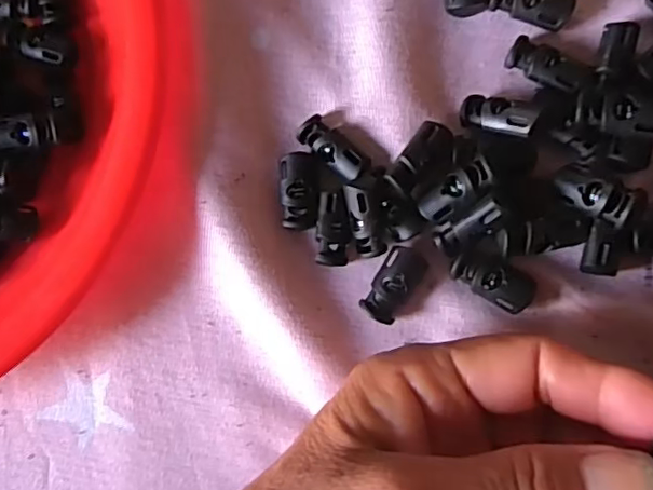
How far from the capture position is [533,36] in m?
0.225

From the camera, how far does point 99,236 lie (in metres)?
0.206

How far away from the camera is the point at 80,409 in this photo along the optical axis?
229 mm

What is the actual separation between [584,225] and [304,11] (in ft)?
0.410

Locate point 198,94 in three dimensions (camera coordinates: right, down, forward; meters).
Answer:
(-0.046, -0.054, 0.219)

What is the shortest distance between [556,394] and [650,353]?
0.059 m

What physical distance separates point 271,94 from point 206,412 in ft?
0.396

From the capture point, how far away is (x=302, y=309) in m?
0.219

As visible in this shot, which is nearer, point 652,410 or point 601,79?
point 652,410

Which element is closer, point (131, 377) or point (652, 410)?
point (652, 410)

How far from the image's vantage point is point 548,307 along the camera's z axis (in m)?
0.218

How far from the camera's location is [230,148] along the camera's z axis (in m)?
0.222

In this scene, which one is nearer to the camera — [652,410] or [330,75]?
[652,410]

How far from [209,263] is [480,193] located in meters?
0.098

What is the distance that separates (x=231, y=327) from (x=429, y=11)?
5.36 inches

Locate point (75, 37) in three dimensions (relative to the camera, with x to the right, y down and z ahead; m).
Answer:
(-0.098, -0.081, 0.233)

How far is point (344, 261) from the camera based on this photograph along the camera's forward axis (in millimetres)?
222

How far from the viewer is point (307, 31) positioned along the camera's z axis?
0.753 ft

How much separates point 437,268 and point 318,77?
0.082m

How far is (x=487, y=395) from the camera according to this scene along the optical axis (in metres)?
0.178

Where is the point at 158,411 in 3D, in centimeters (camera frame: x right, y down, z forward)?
(-6.3, 6.3, 22.6)
